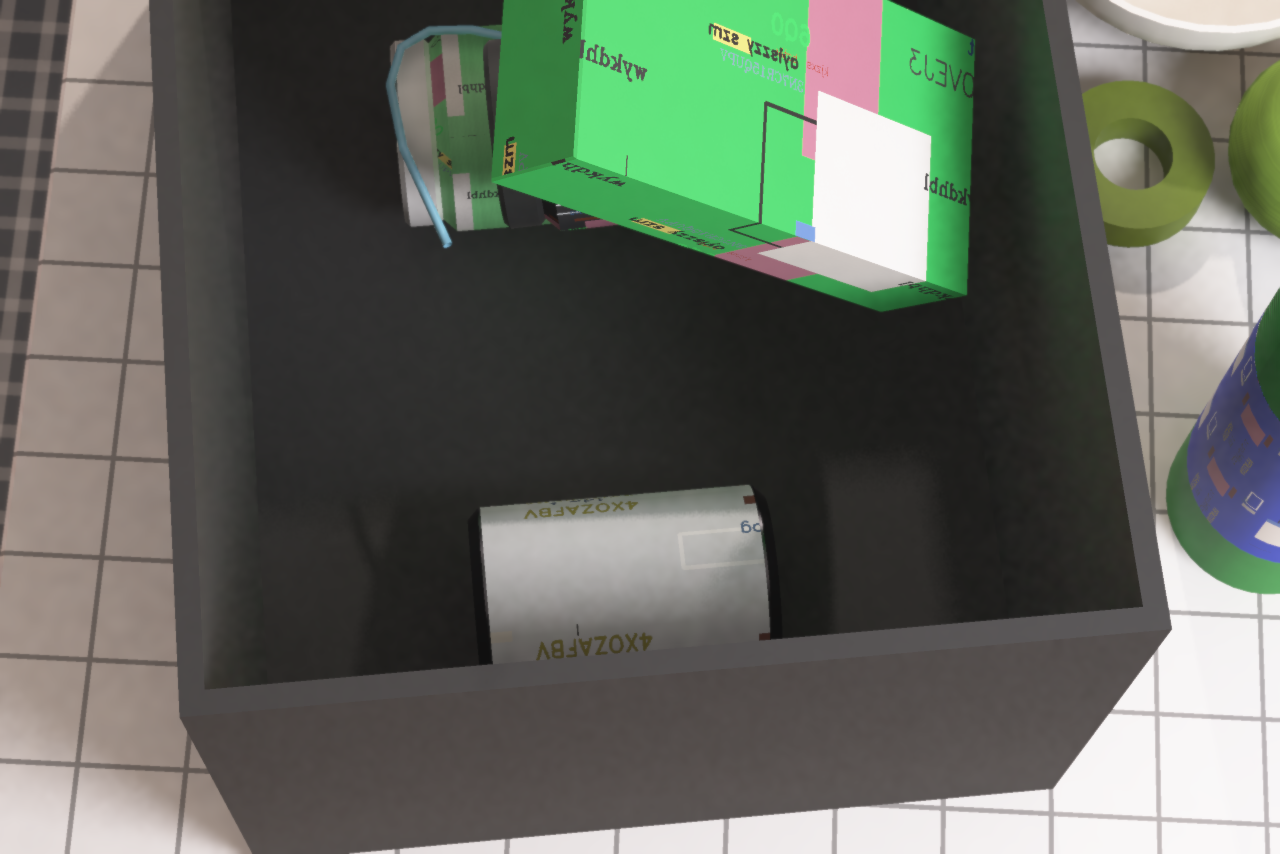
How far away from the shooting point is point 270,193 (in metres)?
1.124

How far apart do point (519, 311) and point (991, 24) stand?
0.226 metres

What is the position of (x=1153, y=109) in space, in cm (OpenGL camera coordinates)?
(20.8, 12.9, -112.9)

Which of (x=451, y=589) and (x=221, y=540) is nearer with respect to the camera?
(x=221, y=540)

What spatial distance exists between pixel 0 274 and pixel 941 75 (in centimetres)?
110.5

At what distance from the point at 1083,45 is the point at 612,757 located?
40.3 cm

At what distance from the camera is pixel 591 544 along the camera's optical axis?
1000 millimetres

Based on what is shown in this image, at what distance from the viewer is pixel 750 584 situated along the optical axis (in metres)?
0.997

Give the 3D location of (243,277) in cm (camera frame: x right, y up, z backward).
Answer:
(-15.7, 5.9, -110.1)

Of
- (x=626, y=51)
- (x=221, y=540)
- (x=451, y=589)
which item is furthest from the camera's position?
(x=451, y=589)

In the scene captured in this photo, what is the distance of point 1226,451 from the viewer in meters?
1.000

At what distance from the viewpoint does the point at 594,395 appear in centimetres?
109.8

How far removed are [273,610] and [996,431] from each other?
0.285 metres

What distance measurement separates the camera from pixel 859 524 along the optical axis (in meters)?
1.082

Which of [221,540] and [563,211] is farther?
[563,211]

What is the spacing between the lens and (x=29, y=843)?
1.034 m

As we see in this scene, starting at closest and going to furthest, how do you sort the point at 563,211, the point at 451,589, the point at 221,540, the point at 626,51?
1. the point at 626,51
2. the point at 221,540
3. the point at 563,211
4. the point at 451,589

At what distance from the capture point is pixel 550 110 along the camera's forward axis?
83.2 centimetres

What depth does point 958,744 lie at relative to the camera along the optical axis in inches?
37.95

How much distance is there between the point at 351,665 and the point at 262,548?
2.31 inches

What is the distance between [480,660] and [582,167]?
0.782ft

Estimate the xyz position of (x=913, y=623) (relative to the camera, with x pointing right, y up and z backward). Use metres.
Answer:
(0.105, -0.075, -1.069)
